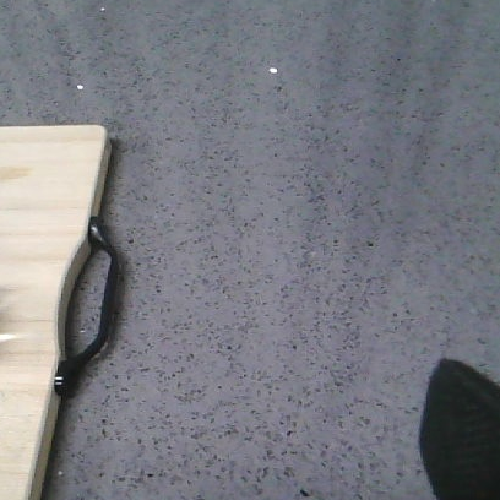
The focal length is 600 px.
<question>For alignment with the black handle at (71, 365), what lateral step should the arm take?
A) left by 7.5 centimetres
B) right by 7.5 centimetres</question>
<answer>A) left by 7.5 centimetres</answer>
<question>Report the depth value at the black handle at (71, 365).
A) 31.2 centimetres
B) 66.6 centimetres</question>
<answer>A) 31.2 centimetres</answer>
